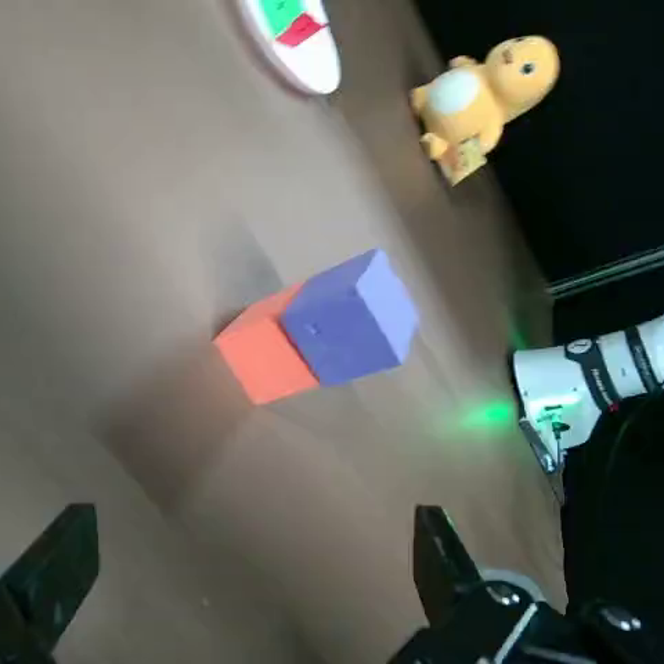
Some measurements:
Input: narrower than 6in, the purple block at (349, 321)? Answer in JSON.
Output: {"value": true}
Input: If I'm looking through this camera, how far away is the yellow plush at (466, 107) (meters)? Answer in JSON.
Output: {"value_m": 0.902}
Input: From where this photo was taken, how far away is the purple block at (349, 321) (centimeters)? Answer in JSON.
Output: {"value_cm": 33.0}
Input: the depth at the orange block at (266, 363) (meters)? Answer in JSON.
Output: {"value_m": 0.376}
